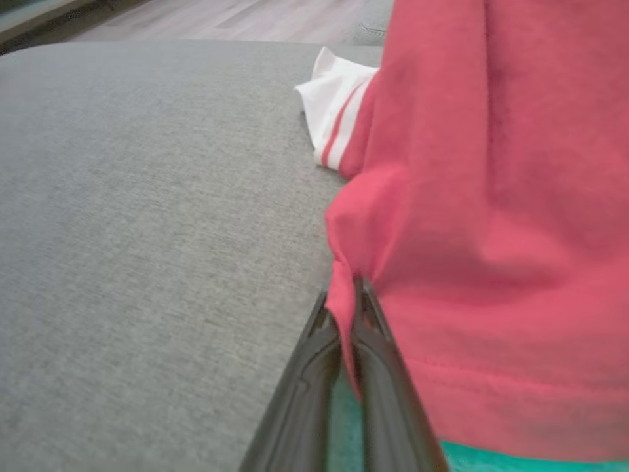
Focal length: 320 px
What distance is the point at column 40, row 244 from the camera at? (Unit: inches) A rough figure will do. 6 in
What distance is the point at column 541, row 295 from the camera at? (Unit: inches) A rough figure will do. 4 in
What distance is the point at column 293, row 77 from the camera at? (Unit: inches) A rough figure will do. 9 in
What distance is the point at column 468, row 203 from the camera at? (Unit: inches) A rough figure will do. 4 in
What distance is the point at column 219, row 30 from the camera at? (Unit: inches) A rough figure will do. 60 in
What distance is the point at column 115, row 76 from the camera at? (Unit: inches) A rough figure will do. 10 in
